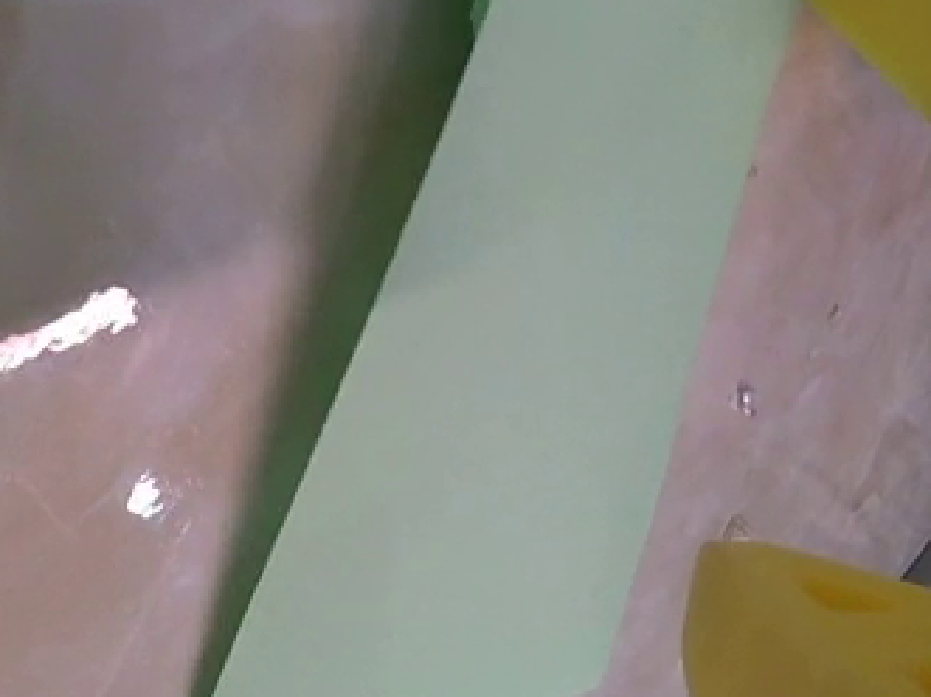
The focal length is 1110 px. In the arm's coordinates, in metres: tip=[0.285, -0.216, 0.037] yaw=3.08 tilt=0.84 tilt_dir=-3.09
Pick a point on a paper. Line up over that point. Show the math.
Paper: pixel (594, 206)
Spot straight below the gripper: (152, 475)
Gap right in the image ≈ 0.077 m
Gap up in the image ≈ 0.007 m
Image right, in the arm's axes = (cos(yaw), sin(yaw)) = (cos(3.08), sin(3.08)) = (-0.998, 0.062)
Image up, in the arm's axes = (-sin(yaw), cos(yaw)) = (-0.062, -0.998)
Move = gap right × image right + gap up × image up = 0.077 × (-0.998, 0.062) + 0.007 × (-0.062, -0.998) = (-0.077, -0.002) m
Target = tip + move = (0.285, -0.216) + (-0.077, -0.002) = (0.208, -0.218) m
Distance to move = √((-0.077)² + (-0.002)²) = 0.077 m
Already lined up (within 0.02 m)? 0.077 ≥ 0.02, so no
